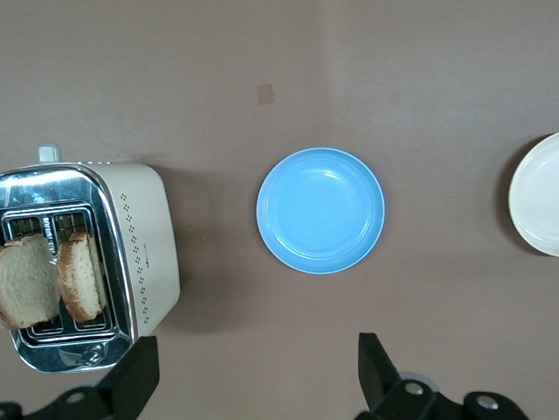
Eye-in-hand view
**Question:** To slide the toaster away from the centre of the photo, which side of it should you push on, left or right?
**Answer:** right

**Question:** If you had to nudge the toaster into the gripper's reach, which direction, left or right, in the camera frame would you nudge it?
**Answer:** right

